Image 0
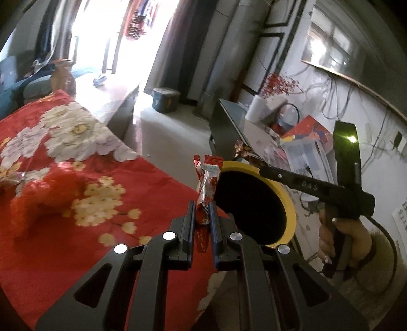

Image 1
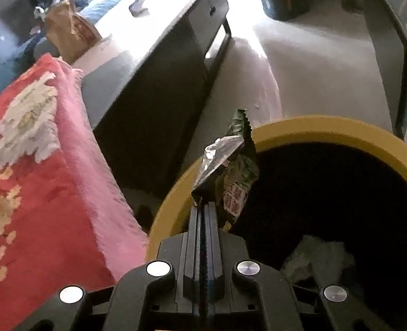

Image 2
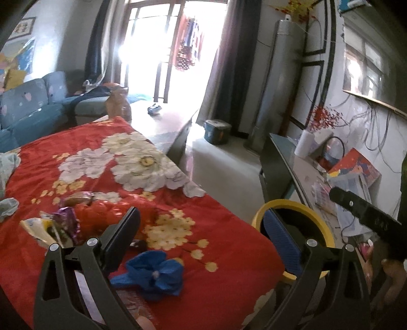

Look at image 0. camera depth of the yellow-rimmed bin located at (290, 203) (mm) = 378
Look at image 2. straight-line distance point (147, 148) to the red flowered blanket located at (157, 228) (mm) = 253
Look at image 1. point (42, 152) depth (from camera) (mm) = 296
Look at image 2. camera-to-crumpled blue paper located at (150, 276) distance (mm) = 141
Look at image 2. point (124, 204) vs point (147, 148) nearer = point (124, 204)
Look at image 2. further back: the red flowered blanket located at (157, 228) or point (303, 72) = point (303, 72)
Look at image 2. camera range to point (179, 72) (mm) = 2537
